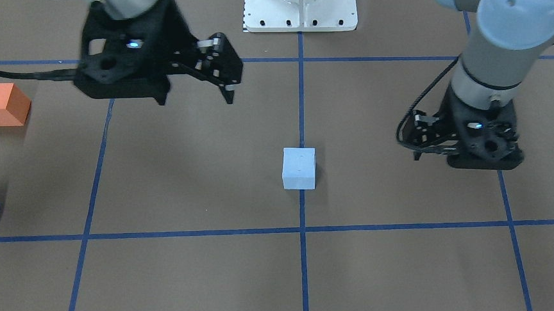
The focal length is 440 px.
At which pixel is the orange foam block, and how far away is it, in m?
(0, 104), 0.841 m
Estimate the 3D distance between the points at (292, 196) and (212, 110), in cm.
25.9
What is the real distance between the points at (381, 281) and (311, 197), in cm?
20.6
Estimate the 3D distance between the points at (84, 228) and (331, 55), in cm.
61.7
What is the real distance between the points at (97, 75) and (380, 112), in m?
0.64
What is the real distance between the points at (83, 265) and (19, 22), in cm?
61.2
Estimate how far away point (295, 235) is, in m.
0.82
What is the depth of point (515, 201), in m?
0.88
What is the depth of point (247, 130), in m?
0.92
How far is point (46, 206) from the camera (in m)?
0.82
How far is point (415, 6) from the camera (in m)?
1.08
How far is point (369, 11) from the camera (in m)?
1.07
